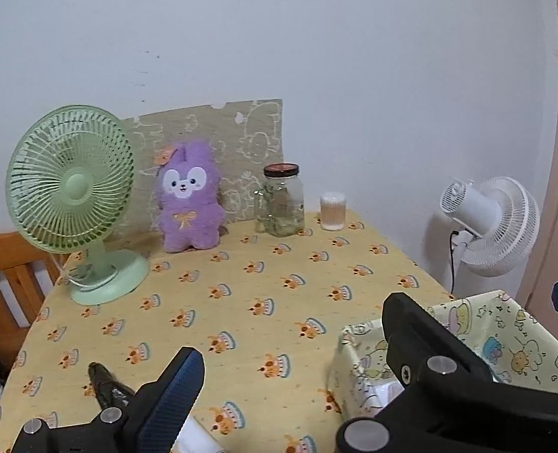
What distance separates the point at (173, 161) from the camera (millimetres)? 613 mm
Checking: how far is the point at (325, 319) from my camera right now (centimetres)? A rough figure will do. 40 cm
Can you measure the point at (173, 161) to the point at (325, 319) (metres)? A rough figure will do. 0.44 m
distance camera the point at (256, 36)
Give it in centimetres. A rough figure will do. 59 cm
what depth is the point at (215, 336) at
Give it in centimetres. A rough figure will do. 39 cm
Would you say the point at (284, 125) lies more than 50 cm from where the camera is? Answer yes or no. Yes
